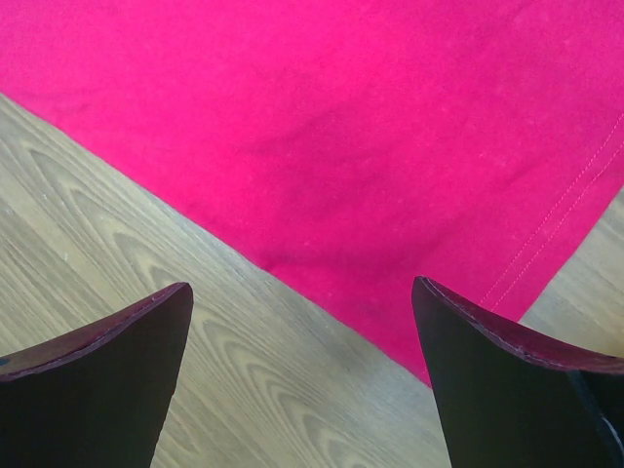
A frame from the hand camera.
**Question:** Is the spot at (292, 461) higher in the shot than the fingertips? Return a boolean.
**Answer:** False

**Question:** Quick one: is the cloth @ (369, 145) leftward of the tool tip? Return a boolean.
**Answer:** False

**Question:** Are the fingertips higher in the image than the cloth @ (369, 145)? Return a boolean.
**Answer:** False

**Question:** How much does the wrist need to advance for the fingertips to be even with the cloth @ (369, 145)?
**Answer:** 9.6 cm

